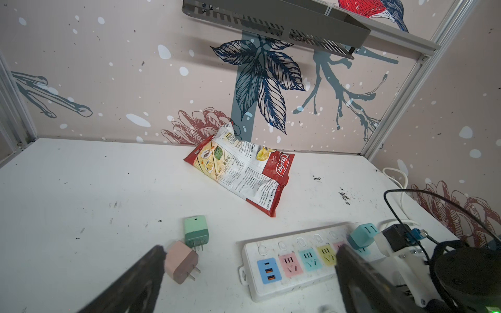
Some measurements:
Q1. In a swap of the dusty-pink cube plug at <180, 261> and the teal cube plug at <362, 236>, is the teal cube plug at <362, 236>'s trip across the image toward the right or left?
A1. Left.

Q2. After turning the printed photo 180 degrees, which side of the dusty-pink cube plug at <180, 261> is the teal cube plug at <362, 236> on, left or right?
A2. Left.

